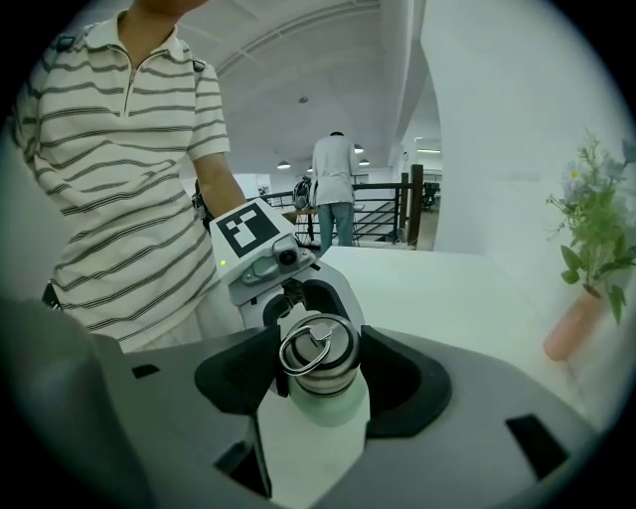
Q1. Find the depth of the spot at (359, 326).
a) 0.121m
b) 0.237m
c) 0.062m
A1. a) 0.121m

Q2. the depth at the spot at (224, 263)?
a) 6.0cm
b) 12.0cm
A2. b) 12.0cm

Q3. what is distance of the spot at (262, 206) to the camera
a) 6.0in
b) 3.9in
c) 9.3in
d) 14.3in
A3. a) 6.0in

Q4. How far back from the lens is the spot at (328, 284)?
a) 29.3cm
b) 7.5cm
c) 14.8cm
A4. c) 14.8cm

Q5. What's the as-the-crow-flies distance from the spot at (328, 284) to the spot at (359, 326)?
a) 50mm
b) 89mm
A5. a) 50mm

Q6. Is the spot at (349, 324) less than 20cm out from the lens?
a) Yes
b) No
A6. a) Yes

